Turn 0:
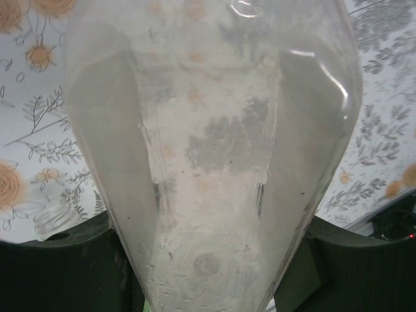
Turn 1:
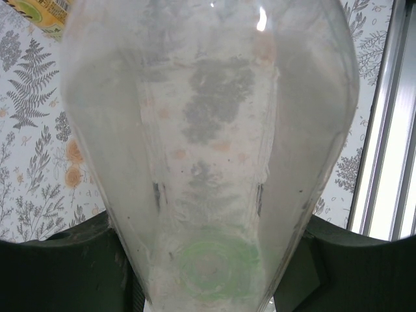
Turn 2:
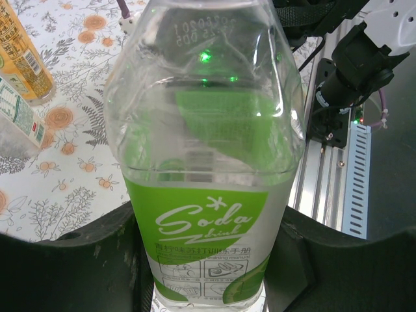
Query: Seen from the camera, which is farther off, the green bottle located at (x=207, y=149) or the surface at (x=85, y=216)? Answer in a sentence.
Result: My answer is the surface at (x=85, y=216).
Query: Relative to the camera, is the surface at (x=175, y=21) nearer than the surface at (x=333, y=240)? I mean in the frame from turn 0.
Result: no
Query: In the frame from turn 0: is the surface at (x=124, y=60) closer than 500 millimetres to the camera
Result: yes
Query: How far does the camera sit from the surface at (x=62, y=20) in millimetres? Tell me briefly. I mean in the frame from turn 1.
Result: About 336 millimetres.
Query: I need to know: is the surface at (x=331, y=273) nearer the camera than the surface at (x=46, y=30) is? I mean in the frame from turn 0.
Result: yes
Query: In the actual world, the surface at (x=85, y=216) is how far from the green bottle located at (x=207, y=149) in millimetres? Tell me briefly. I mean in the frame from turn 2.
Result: Just about 323 millimetres.
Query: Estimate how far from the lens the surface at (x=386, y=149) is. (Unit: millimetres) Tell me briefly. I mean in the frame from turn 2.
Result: 458 millimetres, roughly.
